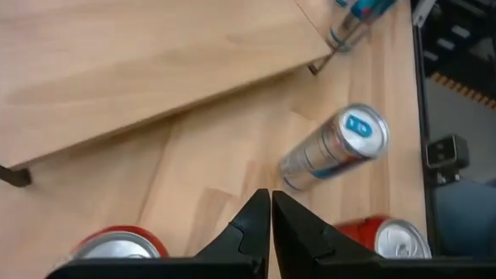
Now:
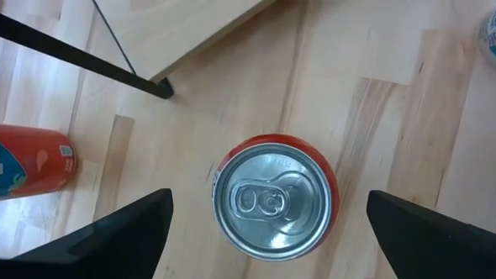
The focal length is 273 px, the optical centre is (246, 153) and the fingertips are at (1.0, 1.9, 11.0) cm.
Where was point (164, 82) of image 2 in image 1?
[23, 172]
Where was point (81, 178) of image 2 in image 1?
out of view
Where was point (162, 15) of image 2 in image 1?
[40, 114]
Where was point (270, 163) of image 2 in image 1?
[121, 247]
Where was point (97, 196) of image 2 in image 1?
out of view
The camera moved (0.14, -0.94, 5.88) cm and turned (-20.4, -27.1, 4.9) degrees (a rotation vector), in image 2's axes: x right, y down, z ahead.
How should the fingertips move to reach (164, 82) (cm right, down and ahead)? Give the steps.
Same point in image 1: (23, 172)
Lens distortion: small, but there's too little parallax to triangulate reliably
Estimated depth ~ 25.3 cm
Right of the camera = (x - centre x) * depth / focal length = (164 - 246) * 25.3 / 273 = -7.6 cm
Down from the camera = (y - centre y) * depth / focal length = (82 - 153) * 25.3 / 273 = -6.6 cm
From the fingertips = (right, down, depth) - fingertips = (-7.6, -6.6, 25.3) - (1.0, 1.9, 11.0) = (-8.6, -8.5, 14.3) cm
Would closing now pinch that exact spot? no
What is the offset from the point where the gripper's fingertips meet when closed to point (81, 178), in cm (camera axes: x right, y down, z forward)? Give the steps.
Same point in image 1: out of view, so can't triangulate
Estimated depth ~ 27.9 cm
Right of the camera = (x - centre x) * depth / focal length = (81 - 246) * 27.9 / 273 = -16.9 cm
Down from the camera = (y - centre y) * depth / focal length = (178 - 153) * 27.9 / 273 = 2.6 cm
From the fingertips = (right, down, depth) - fingertips = (-16.9, 2.6, 27.9) - (1.0, 1.9, 11.0) = (-17.9, 0.7, 16.9) cm
Would closing now pinch that exact spot? no
